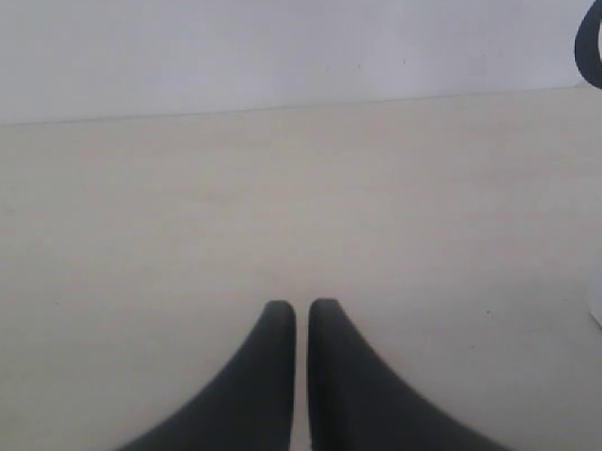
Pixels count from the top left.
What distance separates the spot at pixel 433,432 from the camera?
67 mm
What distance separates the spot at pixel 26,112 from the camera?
562 mm
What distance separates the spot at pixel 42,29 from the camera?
516 mm
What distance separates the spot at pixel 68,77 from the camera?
544 mm
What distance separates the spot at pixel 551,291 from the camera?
341 mm
